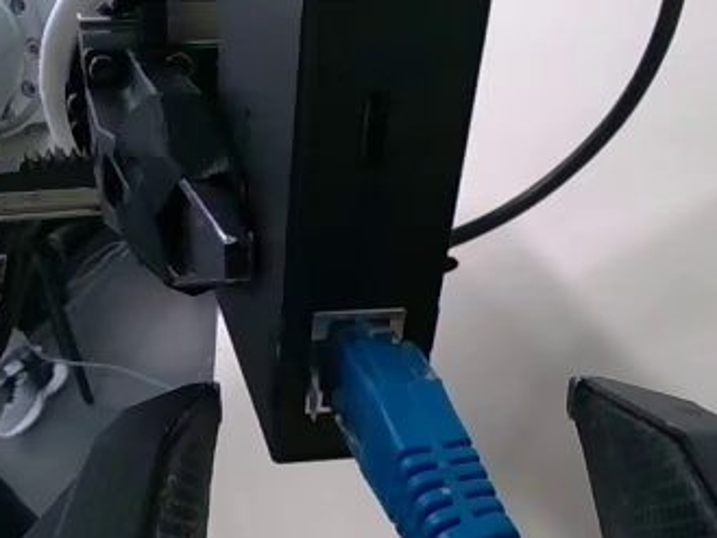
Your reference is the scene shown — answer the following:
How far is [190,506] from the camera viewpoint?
0.085 m

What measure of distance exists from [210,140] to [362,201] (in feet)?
0.100

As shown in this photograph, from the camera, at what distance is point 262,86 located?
0.104 metres

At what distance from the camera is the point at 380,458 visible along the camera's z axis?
3.62 inches

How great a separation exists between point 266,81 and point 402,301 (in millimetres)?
31

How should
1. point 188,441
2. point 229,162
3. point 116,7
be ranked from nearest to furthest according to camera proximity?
point 188,441, point 229,162, point 116,7

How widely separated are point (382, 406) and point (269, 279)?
24 millimetres

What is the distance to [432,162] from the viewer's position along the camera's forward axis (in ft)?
0.328

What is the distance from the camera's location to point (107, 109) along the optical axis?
0.471 ft

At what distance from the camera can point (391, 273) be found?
0.105 metres

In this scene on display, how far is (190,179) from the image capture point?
4.56 inches

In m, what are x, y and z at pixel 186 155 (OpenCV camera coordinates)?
(-0.024, -0.015, 0.118)

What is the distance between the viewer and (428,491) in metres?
0.082

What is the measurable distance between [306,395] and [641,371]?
0.475 ft

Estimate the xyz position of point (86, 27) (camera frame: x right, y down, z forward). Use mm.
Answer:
(-49, -43, 154)

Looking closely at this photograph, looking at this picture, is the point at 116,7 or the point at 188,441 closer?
the point at 188,441

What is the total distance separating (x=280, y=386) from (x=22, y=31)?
15.9 cm

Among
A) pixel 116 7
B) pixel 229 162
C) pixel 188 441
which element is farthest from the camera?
pixel 116 7

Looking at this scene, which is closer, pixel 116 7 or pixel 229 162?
pixel 229 162

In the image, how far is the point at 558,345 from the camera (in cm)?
25.5

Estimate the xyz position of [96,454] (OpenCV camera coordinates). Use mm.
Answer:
(-25, 17, 79)
